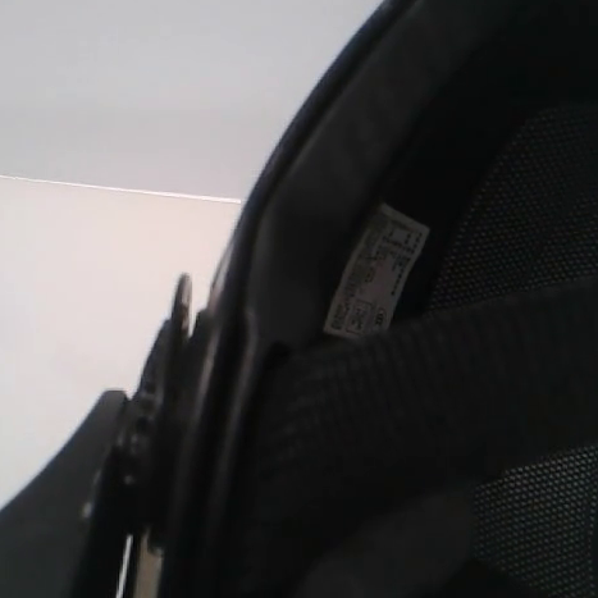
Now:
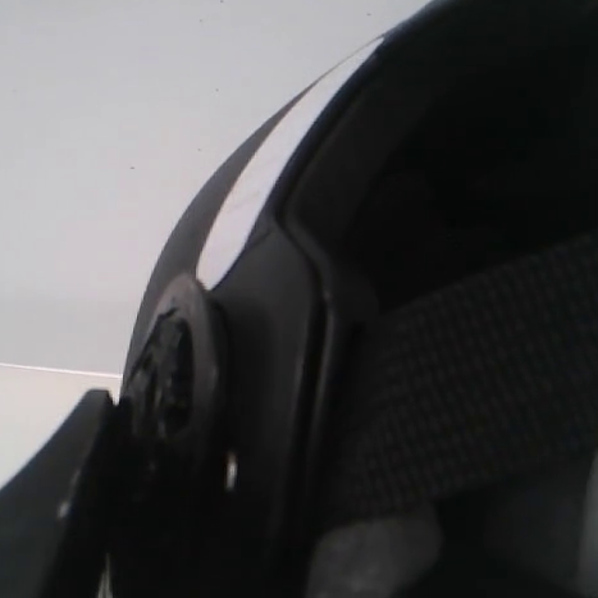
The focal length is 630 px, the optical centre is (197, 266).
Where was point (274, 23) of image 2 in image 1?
out of view
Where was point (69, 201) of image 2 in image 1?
out of view
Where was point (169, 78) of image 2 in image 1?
out of view
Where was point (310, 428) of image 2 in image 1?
on the gripper
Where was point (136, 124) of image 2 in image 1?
out of view
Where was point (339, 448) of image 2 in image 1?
on the gripper
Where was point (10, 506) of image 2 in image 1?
on the gripper
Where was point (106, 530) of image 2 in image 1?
on the gripper
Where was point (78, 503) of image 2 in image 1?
on the gripper
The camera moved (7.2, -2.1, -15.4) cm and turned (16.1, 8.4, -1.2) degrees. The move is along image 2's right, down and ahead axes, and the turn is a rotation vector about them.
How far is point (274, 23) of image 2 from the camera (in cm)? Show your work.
Match in image 1: out of view, so can't triangulate
Depth ≈ 50.4 cm
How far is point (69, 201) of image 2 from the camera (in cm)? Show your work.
Match in image 1: out of view, so can't triangulate
Depth ≈ 69.2 cm
